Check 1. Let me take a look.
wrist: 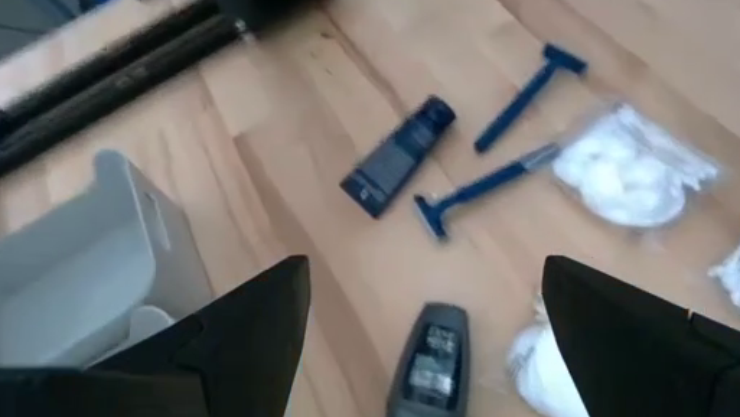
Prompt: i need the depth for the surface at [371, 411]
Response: It's about 30.1 centimeters away.

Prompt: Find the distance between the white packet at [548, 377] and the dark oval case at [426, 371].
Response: Roughly 6.9 centimeters in a straight line.

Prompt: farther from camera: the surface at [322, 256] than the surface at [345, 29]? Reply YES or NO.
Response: NO

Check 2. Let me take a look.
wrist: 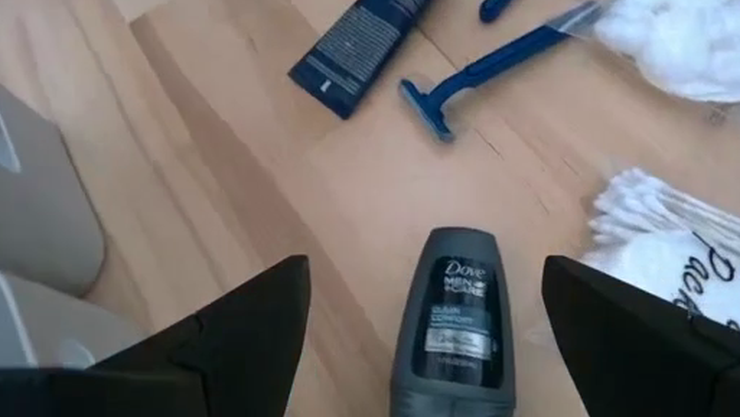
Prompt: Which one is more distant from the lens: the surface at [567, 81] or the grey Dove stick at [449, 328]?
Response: Farther: the surface at [567, 81]

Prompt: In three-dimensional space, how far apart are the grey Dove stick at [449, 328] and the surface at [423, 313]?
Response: My estimate is 1.1 centimeters.

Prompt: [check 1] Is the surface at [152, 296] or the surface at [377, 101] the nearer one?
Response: It looks like the surface at [152, 296] is nearer.

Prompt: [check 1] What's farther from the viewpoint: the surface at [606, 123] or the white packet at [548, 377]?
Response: That would be the surface at [606, 123].

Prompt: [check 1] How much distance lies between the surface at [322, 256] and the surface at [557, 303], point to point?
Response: Approximately 27.1 centimeters.

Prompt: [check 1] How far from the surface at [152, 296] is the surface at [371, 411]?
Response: roughly 15.4 centimeters

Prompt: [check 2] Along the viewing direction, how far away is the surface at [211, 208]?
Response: It's about 24.3 centimeters away.

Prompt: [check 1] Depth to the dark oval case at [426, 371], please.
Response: The camera is 27.0 centimeters from the dark oval case at [426, 371].

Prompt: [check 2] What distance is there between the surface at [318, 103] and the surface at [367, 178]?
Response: Looks like 5.4 centimeters.

